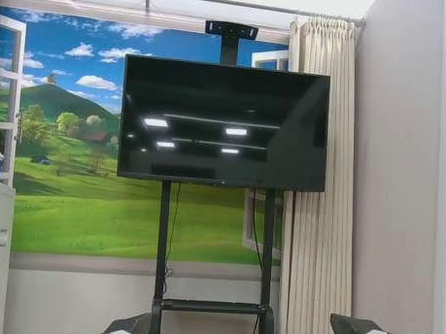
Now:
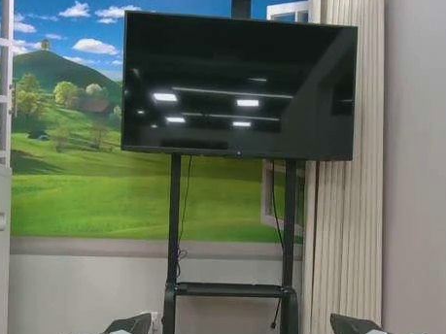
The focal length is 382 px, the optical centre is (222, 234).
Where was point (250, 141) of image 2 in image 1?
[233, 172]
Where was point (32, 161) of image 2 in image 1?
[33, 183]
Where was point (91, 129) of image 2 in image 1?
[89, 156]
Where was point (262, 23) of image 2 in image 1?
[247, 70]
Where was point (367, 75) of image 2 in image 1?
[339, 117]
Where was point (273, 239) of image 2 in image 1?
[253, 261]
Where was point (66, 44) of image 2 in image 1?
[70, 79]
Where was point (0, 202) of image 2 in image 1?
[4, 220]
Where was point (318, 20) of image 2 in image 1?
[296, 69]
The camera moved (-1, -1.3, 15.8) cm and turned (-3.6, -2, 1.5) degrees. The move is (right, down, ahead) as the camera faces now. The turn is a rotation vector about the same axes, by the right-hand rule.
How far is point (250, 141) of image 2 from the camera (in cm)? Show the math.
In image 1: (233, 172)
Lens distortion: small
With the camera's turn undone = (233, 172) rotated by (3.6, 2, -1.5) degrees = (245, 147)
Parallax in y = 147 - 141 = 6 px, too small to triangulate
Depth ~ 154.5 cm
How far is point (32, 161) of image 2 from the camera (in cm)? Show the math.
In image 1: (33, 183)
Lens distortion: small
With the camera's turn undone = (33, 183) rotated by (3.6, 2, -1.5) degrees = (46, 164)
Parallax in x = 46 - 32 = 14 px
Pixels from centre = 46 - 222 = -176 px
Depth = (focal length * move right - pixels from centre * move ahead) / parallax = (382 * (-1) - (-176) * 15.8) / 14 = (-382 - (-2780.8)) / 14 = 2398.8 / 14 = 171.3 cm
